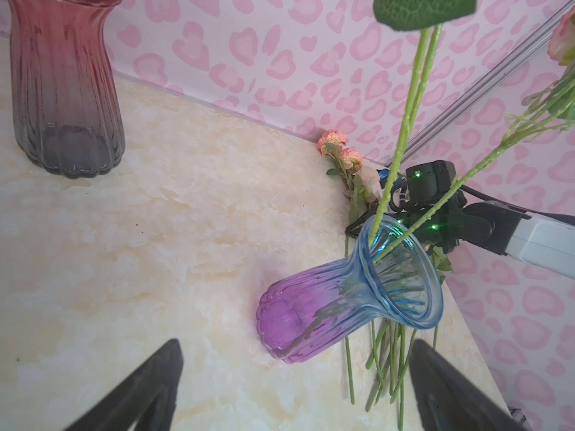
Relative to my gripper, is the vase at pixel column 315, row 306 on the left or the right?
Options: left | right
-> right
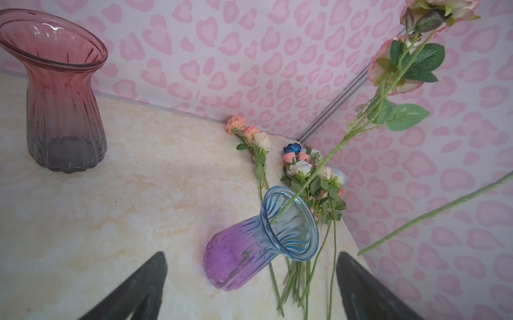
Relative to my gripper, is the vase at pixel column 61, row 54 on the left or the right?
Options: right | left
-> left
